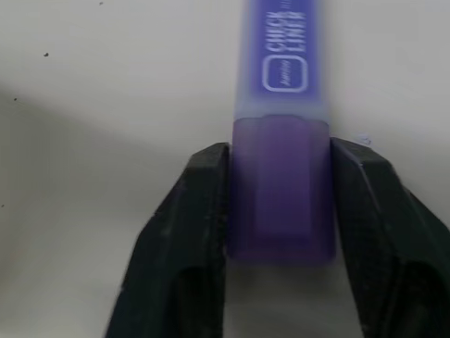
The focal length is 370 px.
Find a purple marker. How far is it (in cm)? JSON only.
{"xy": [281, 217], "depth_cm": 8.3}
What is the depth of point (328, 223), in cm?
8.5
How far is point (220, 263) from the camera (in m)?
0.070
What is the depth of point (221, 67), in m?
0.117
